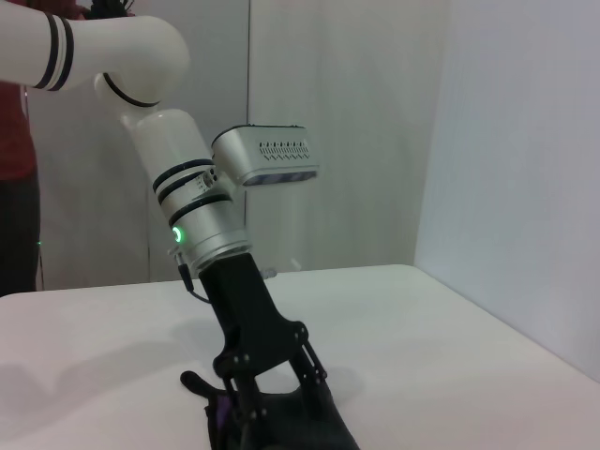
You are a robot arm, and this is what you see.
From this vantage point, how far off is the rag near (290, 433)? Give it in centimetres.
39.9

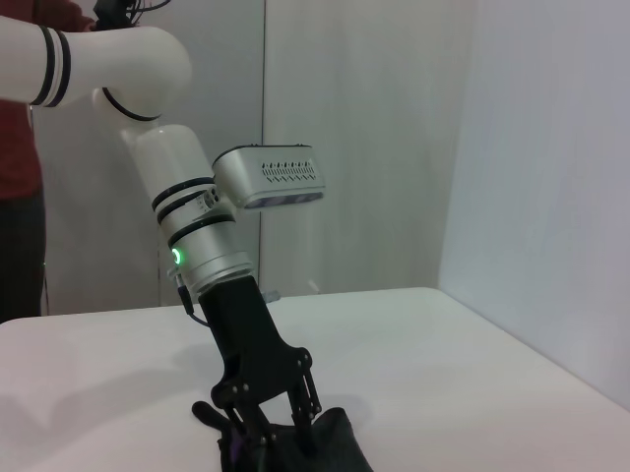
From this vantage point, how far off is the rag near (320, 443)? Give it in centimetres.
46.5

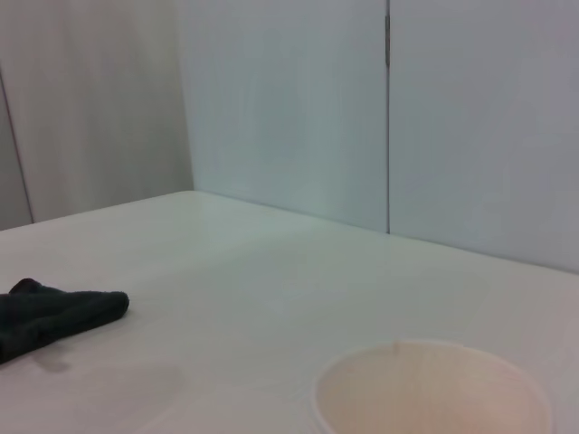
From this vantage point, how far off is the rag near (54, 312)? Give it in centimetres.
40.2

